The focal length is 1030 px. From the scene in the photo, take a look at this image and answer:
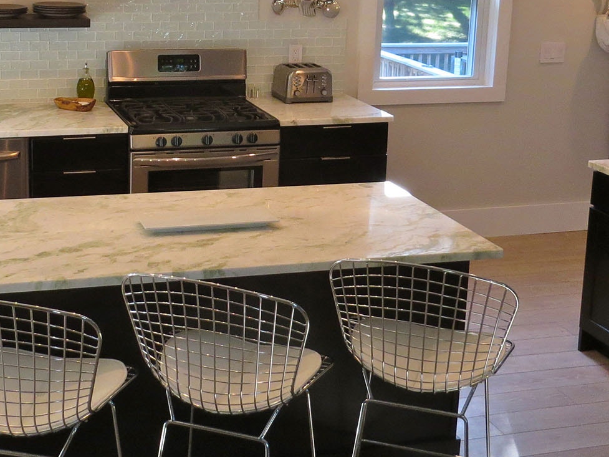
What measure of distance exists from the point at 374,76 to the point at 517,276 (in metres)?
1.40

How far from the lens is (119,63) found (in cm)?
539

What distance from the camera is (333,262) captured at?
10.0 ft

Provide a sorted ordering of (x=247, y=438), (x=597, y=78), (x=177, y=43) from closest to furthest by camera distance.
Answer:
1. (x=247, y=438)
2. (x=177, y=43)
3. (x=597, y=78)

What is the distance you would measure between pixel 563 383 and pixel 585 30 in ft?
9.08

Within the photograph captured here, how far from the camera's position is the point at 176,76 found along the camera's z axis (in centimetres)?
553

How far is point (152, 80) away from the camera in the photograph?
5.49 meters

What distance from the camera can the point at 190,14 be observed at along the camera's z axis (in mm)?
5541

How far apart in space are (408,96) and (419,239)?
290cm

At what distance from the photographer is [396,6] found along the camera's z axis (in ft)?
20.1

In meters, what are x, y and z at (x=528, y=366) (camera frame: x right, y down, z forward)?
(0.96, 0.59, 4.67)

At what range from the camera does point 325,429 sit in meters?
3.49

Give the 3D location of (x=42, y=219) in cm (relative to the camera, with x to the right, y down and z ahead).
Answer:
(-88, -3, 340)

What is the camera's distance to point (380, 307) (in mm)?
3157

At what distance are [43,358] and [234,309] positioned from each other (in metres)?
0.69

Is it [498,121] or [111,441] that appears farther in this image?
[498,121]

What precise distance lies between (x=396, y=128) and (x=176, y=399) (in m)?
3.29

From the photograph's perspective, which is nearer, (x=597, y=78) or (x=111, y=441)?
(x=111, y=441)

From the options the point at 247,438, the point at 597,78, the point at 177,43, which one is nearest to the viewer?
the point at 247,438

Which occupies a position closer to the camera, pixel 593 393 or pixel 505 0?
pixel 593 393

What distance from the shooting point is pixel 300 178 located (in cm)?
530

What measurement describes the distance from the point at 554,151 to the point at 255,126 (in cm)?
235

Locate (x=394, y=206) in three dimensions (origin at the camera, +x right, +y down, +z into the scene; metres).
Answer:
(0.32, -0.08, 3.77)
